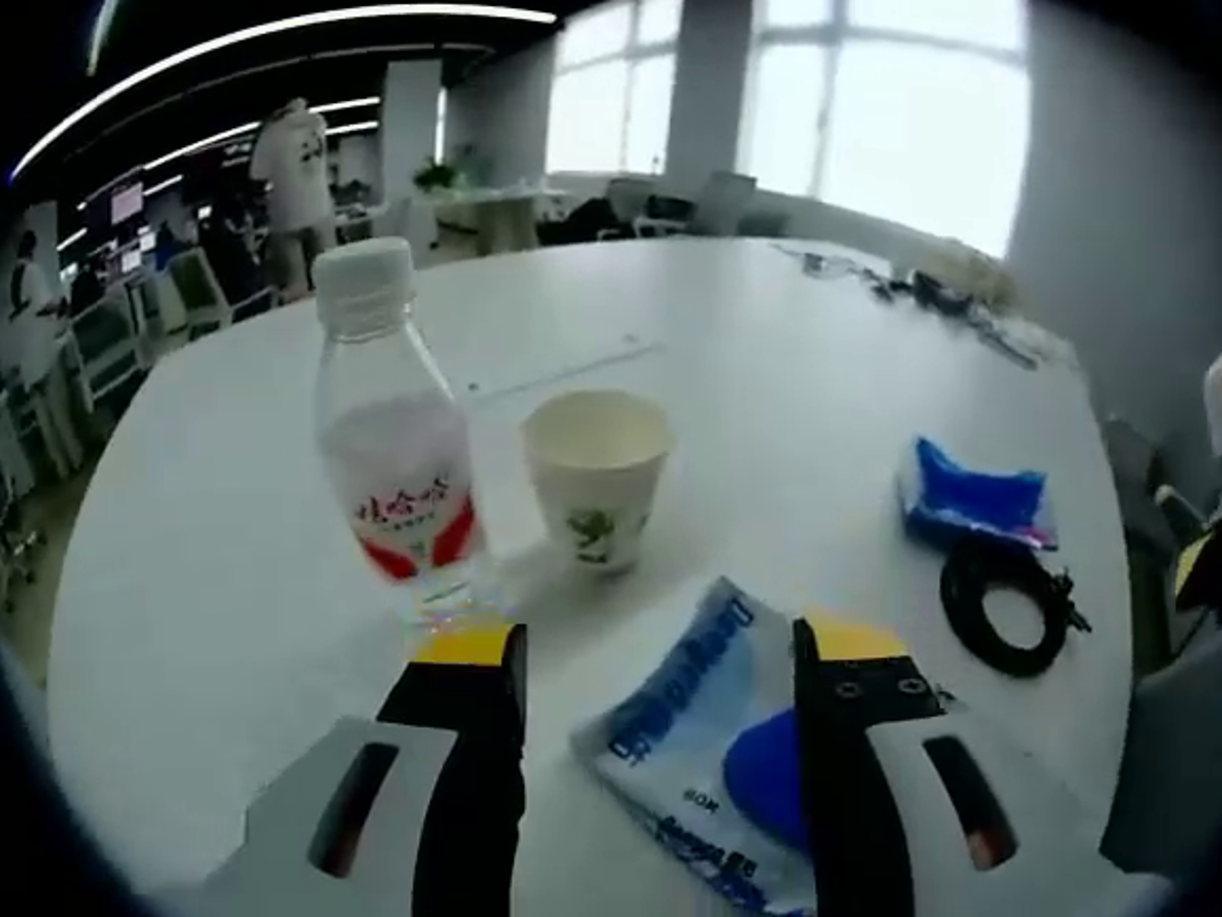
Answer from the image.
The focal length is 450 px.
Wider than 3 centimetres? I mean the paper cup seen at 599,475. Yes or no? yes
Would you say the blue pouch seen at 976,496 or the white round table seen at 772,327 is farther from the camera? the white round table
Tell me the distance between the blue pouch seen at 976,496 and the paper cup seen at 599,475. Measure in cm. roughly 27.4 centimetres
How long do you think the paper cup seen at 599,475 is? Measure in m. roughly 0.086 metres
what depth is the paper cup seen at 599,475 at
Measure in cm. roughly 18.5 centimetres
